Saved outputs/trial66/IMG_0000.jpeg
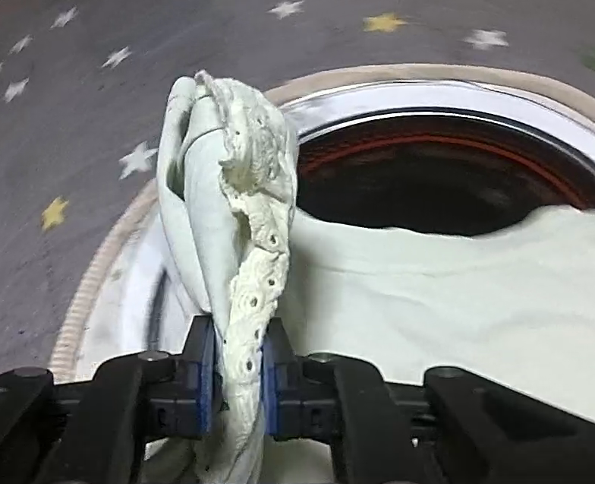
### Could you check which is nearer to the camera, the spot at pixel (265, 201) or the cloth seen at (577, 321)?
spot at pixel (265, 201)

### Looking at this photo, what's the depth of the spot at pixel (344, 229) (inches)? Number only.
11

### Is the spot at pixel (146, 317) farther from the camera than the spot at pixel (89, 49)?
No

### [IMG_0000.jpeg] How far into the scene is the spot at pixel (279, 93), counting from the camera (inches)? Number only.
13

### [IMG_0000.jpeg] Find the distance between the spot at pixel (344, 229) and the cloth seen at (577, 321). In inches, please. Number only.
5

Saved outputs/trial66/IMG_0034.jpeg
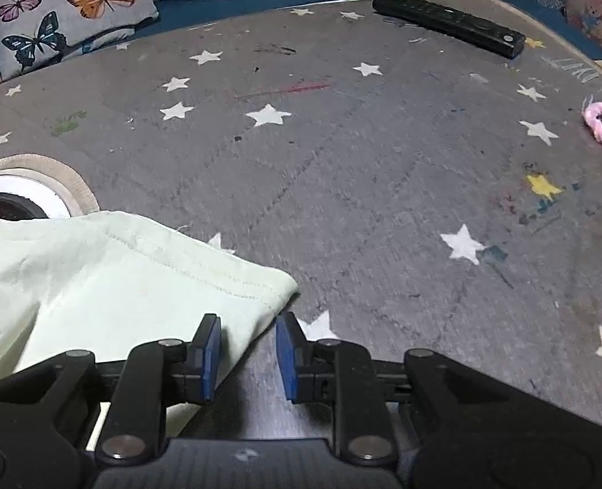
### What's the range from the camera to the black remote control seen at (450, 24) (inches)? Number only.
14

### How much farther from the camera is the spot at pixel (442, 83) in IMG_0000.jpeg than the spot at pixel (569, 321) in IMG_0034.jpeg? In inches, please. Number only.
6

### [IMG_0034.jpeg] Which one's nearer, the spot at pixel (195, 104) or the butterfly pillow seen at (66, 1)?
spot at pixel (195, 104)

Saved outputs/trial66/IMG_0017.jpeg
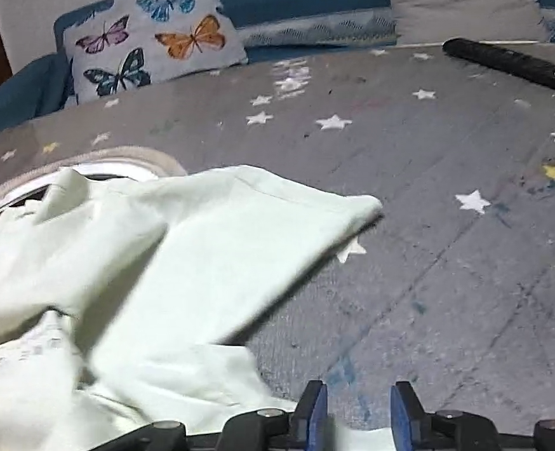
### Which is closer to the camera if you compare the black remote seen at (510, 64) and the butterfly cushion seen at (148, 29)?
black remote

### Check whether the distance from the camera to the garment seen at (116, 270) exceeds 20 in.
No

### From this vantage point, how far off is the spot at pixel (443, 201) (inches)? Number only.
11

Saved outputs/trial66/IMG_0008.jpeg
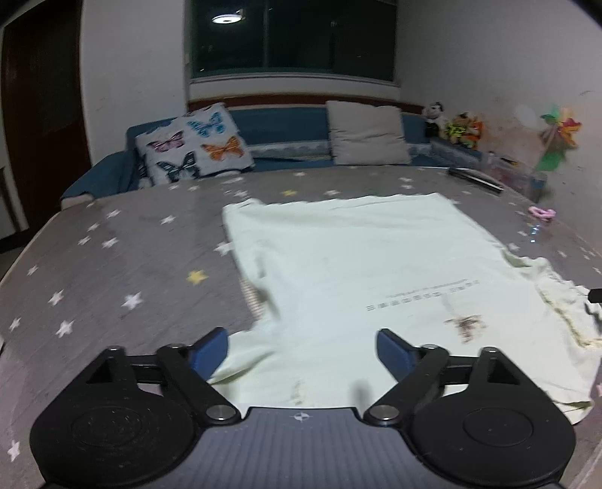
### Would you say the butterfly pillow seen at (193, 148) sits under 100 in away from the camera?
Yes

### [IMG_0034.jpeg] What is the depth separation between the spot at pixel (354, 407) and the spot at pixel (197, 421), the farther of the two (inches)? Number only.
3

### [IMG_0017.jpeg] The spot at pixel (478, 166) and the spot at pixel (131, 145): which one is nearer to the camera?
spot at pixel (478, 166)

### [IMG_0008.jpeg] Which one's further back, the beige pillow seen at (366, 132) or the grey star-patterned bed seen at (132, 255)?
beige pillow

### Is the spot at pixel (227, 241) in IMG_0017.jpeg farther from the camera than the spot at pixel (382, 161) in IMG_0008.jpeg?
No

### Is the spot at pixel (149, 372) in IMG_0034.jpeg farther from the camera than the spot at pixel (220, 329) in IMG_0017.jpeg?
No

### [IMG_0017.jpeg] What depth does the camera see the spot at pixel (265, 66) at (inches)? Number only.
22

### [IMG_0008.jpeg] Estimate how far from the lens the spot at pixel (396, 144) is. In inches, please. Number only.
72

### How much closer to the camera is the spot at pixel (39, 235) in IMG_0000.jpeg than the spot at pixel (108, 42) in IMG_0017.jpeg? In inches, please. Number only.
49

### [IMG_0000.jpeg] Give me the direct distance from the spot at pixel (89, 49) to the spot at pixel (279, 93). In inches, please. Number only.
8

